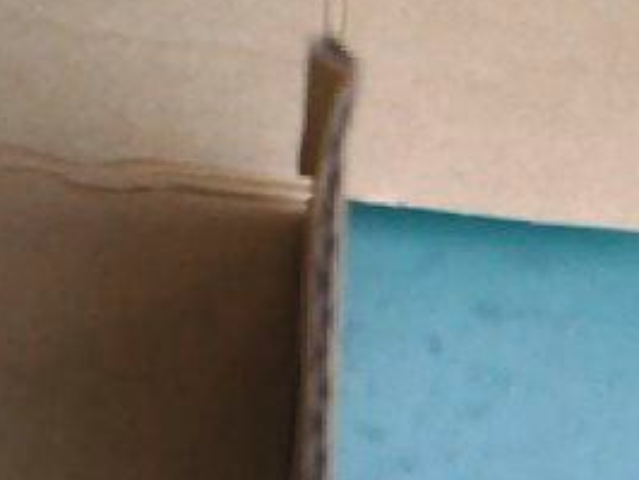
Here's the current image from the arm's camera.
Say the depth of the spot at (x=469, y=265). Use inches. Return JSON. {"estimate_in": 8}
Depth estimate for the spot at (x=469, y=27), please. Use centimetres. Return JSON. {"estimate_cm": 18}
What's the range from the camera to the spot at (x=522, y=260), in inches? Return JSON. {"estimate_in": 8}
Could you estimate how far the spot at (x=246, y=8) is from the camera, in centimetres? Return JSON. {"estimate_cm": 18}
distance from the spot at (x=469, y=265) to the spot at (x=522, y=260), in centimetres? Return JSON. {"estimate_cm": 1}
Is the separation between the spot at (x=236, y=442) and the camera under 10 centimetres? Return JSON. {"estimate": false}
